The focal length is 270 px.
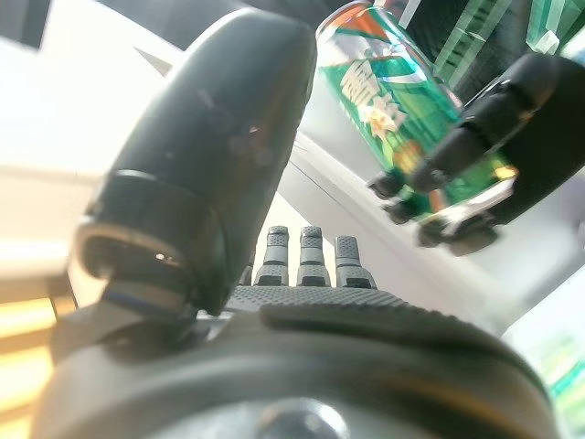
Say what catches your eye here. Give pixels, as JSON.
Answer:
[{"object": "can", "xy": [411, 120]}]

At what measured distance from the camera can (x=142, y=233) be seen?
0.043 m

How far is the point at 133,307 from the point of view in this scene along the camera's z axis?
0.150 ft

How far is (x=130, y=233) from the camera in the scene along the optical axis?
0.140ft

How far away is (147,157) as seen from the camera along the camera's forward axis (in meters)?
0.045
